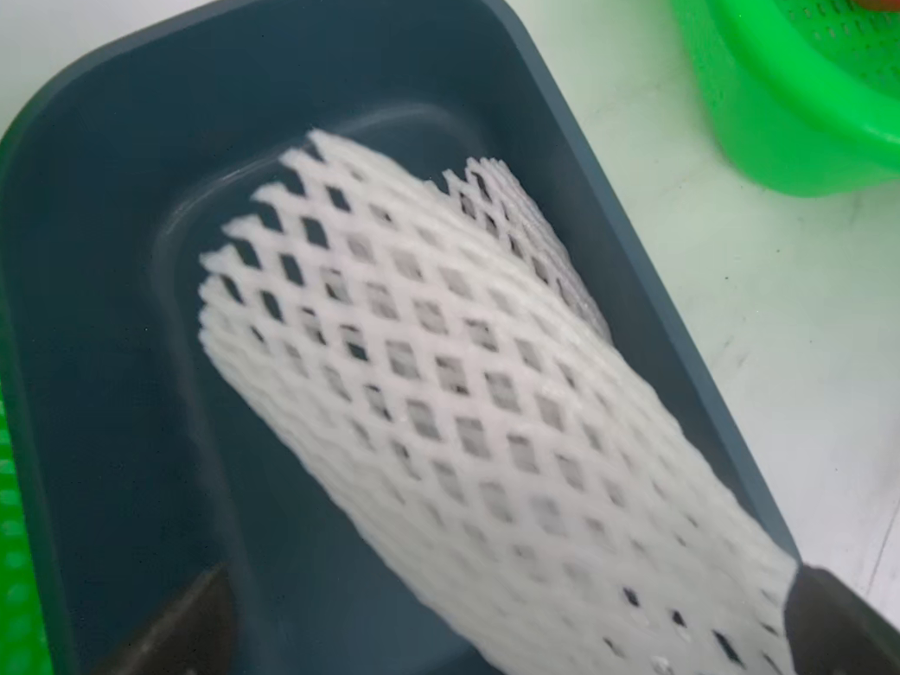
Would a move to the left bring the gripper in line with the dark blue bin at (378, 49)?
yes

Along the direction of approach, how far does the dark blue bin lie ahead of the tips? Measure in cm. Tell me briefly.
Roughly 15.4 centimeters.

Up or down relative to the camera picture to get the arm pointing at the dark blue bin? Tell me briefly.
Up, as the camera sees it.

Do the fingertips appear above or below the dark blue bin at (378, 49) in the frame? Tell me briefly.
In the frame, the fingertips are below the dark blue bin at (378, 49).

